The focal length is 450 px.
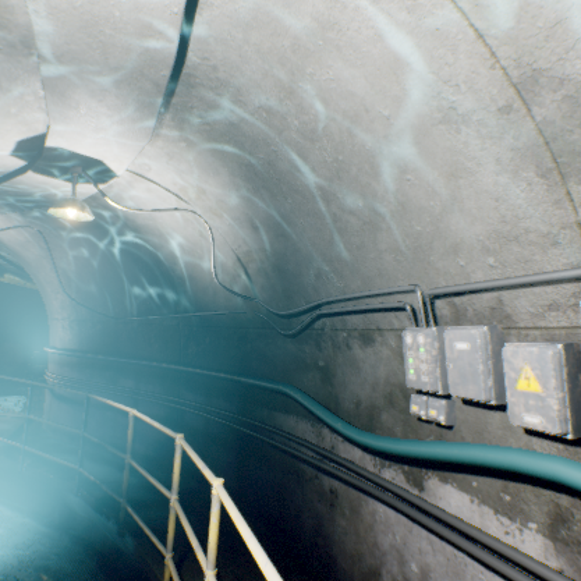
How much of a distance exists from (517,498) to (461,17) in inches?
87.6

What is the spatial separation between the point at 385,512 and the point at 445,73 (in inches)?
114

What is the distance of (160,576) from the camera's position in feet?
12.1

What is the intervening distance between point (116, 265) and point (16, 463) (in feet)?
11.1

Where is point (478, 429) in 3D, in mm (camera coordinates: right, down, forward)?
(1041, 788, 2618)

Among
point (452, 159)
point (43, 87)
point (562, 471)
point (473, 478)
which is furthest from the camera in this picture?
point (43, 87)

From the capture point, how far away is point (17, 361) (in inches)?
682

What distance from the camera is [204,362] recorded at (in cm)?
621

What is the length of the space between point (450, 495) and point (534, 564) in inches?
26.1

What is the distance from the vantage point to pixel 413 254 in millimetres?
2938

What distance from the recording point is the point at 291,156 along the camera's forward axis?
10.9 ft

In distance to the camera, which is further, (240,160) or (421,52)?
(240,160)

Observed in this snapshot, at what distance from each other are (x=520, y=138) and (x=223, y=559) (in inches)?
164

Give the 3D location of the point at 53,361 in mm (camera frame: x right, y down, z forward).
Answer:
(-4808, 1438, 8514)

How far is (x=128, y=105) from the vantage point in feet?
10.6

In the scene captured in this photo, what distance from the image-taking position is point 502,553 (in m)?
2.30

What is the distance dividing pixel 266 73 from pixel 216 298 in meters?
3.51

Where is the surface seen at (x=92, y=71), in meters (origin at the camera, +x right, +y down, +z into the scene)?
(-1.31, -1.43, 2.84)

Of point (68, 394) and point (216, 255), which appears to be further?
point (68, 394)

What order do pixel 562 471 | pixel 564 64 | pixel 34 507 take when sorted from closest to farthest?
1. pixel 564 64
2. pixel 562 471
3. pixel 34 507

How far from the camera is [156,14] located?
2.34m

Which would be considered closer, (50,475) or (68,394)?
(50,475)

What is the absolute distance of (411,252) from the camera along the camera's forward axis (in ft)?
9.66
